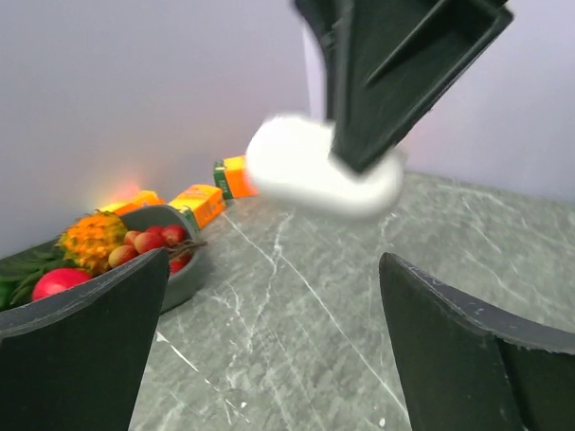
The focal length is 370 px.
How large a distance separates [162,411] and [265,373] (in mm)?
117

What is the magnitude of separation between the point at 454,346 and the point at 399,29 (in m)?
0.124

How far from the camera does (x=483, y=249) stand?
54.7cm

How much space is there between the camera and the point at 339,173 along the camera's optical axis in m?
0.146

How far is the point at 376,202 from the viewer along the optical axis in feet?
0.484

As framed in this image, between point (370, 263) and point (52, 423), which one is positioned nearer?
point (52, 423)

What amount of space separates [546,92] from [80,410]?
75.2cm

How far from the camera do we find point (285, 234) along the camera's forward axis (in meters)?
0.660

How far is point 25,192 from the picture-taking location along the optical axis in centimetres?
62.9

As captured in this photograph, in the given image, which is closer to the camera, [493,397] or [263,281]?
[493,397]

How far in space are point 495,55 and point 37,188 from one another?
0.830m

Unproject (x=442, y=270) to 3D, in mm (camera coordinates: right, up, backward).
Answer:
(220, -78, -522)

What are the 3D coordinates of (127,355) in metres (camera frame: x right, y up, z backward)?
(-0.049, -0.043, -0.113)

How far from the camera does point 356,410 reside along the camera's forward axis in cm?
36.8

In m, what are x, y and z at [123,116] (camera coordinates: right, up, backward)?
(-0.310, 0.188, -0.698)

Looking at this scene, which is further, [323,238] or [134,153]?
[134,153]

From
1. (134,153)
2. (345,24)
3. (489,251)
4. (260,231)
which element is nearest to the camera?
(345,24)

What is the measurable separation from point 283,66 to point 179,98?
0.284 meters

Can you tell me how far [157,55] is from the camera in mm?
704

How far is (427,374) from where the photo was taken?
0.097m

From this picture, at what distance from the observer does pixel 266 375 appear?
0.417 metres

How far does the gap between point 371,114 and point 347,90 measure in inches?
0.53

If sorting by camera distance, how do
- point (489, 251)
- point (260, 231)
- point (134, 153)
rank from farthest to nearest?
point (134, 153), point (260, 231), point (489, 251)
